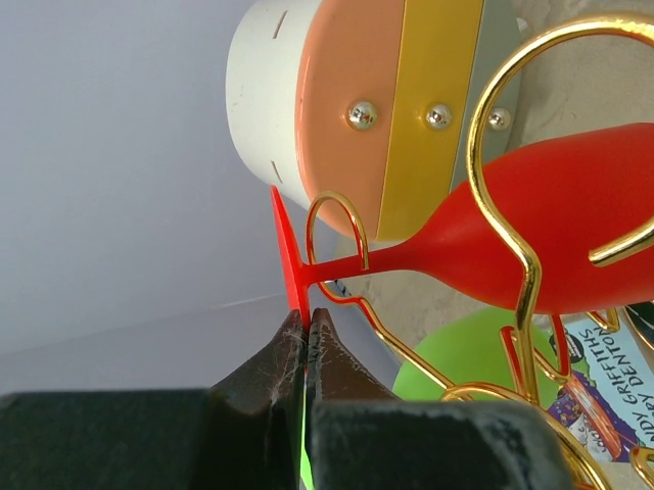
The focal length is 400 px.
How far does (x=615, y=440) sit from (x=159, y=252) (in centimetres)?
57.8

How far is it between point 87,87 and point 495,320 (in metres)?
0.441

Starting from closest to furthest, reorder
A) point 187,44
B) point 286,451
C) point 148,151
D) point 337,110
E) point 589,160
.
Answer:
point 286,451 → point 589,160 → point 337,110 → point 187,44 → point 148,151

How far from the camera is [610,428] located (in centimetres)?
36.0

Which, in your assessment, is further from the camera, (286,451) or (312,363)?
(312,363)

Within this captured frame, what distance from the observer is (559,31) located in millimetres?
81

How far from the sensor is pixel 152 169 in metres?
0.493

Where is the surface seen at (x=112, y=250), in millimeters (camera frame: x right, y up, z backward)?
(-298, -3, -536)

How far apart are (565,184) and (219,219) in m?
0.509

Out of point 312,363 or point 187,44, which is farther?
point 187,44

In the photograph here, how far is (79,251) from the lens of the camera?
20.19 inches

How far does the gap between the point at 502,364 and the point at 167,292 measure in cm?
53.4

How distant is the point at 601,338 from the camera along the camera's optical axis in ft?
1.151

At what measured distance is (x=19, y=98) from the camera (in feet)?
1.263

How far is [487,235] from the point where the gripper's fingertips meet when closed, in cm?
7.5

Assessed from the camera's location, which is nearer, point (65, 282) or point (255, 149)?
point (255, 149)

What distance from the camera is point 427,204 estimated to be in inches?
14.40

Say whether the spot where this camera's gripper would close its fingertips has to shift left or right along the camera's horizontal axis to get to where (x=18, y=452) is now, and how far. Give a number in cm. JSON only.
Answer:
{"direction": "left", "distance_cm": 1.6}

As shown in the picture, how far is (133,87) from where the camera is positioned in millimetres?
424

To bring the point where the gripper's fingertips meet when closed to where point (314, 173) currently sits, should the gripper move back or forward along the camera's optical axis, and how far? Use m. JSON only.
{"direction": "forward", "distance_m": 0.148}

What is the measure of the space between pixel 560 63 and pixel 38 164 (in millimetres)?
541

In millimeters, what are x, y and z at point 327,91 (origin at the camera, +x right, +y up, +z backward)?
(-3, 109, -276)

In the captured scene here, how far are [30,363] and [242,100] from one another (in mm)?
491

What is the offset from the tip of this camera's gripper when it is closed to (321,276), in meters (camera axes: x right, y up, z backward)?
(0.004, 0.014, -0.004)

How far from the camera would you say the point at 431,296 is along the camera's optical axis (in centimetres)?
55.4

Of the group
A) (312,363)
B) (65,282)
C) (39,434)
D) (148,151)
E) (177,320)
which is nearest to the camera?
(39,434)

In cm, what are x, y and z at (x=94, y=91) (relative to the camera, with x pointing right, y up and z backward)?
(-24.7, 16.4, -40.9)
